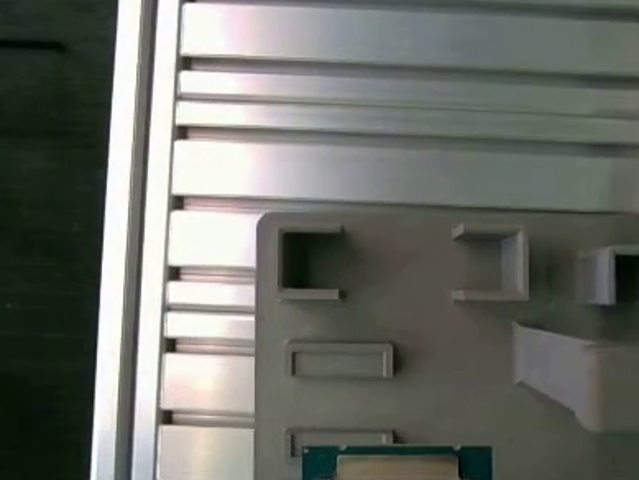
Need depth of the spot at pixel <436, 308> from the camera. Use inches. 13.8 inches
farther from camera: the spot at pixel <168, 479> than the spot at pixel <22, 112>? no
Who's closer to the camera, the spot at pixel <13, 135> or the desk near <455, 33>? the desk near <455, 33>
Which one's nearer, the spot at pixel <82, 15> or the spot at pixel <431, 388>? the spot at pixel <431, 388>
